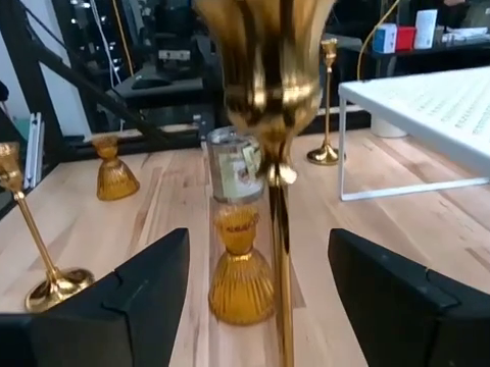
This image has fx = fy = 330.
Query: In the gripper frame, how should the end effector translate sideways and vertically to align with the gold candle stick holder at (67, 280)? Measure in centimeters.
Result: left by 18.2 centimeters, down by 15.7 centimeters
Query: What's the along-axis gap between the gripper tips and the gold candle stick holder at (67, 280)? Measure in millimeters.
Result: approximately 186 millimeters
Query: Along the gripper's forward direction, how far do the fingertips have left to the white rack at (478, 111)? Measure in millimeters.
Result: approximately 162 millimeters
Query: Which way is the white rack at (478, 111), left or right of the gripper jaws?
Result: right
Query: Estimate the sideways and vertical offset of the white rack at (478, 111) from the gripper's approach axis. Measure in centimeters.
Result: right by 18.0 centimeters, up by 2.0 centimeters
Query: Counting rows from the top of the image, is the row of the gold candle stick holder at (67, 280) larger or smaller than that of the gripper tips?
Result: larger
